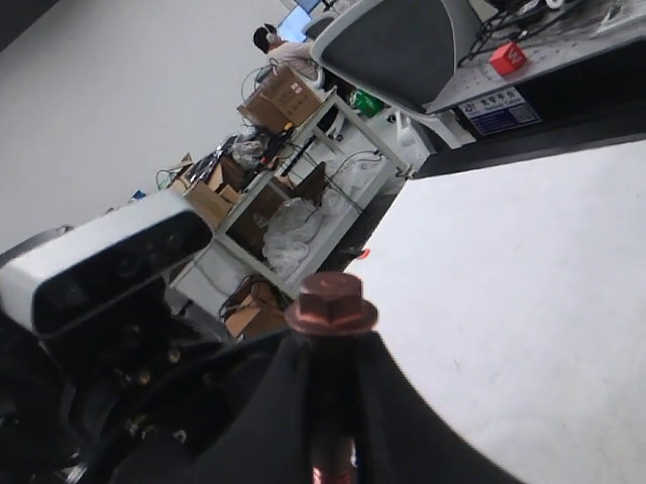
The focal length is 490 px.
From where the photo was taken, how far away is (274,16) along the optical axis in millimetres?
3496

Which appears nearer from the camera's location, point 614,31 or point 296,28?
point 614,31

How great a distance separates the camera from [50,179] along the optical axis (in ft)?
9.989

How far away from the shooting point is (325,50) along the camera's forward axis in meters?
1.177

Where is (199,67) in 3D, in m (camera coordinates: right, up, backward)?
(-0.858, 1.028, -3.333)

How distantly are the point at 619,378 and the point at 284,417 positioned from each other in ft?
1.104

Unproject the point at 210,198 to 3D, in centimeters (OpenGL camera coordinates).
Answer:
(-47.6, 9.2, -201.4)

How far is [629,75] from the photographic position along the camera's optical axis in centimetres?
53.6

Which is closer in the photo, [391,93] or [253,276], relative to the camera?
[391,93]

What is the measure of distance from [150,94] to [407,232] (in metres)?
2.958

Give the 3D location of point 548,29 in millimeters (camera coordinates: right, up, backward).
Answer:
(287, 248, -650)

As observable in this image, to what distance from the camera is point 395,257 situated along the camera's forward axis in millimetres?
668

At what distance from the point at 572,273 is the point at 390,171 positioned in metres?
1.883

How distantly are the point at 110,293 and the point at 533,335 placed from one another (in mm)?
342

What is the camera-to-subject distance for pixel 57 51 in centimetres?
304.4

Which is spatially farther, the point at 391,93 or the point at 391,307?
the point at 391,93

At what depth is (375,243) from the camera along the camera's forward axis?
74.0 cm

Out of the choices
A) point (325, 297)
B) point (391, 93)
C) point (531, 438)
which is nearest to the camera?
point (325, 297)

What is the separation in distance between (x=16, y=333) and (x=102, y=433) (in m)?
0.058

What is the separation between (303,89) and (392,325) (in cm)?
182.0

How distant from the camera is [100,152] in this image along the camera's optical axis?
313.8 cm

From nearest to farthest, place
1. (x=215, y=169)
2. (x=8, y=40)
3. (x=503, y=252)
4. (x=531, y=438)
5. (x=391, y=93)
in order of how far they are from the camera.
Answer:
(x=531, y=438) < (x=503, y=252) < (x=391, y=93) < (x=215, y=169) < (x=8, y=40)

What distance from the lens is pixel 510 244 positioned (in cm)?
51.4
